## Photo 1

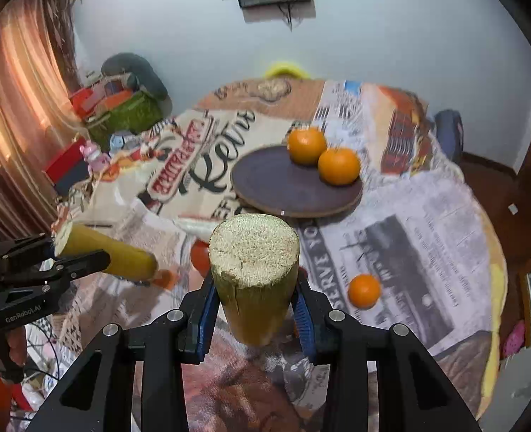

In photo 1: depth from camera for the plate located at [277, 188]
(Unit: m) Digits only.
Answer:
0.317
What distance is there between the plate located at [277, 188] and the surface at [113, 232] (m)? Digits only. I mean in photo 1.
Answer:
0.263
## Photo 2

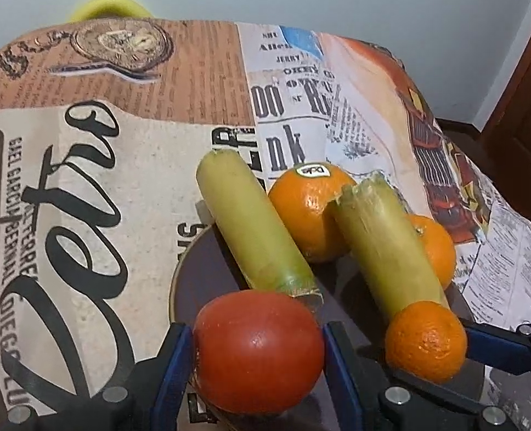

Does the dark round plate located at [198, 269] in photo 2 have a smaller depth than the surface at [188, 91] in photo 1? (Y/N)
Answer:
Y.
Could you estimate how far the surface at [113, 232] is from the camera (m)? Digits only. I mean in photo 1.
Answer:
0.279
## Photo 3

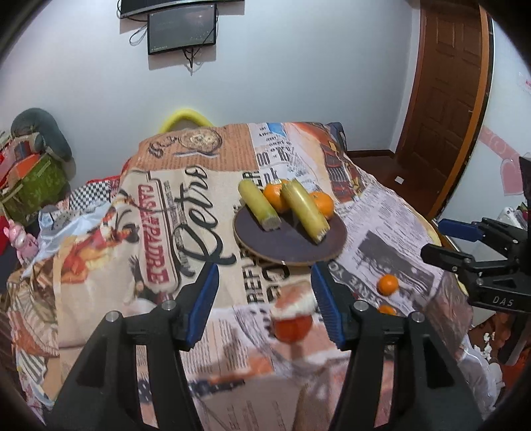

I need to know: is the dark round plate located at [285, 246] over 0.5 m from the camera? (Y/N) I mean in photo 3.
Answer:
N.
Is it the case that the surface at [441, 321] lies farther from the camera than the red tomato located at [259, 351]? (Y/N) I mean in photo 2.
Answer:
Y.
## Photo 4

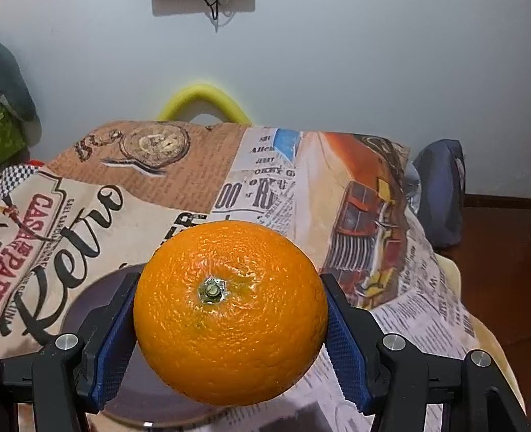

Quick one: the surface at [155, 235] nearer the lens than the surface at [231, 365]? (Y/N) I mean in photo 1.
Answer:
N.
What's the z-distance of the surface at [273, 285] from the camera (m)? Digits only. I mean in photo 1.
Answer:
0.075
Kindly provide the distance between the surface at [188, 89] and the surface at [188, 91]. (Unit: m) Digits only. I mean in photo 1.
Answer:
0.016
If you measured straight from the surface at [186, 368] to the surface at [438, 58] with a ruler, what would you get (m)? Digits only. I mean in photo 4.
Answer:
1.452
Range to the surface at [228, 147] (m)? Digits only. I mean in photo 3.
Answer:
0.547
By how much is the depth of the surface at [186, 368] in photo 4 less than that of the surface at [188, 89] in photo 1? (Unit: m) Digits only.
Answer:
1.236
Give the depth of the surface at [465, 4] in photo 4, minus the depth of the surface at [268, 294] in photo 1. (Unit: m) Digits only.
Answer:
0.848
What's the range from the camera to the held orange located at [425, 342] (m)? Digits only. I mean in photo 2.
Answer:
0.113
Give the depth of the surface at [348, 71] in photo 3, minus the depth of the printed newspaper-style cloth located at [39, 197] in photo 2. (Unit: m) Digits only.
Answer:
1.025
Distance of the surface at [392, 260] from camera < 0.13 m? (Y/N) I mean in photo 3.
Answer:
N.
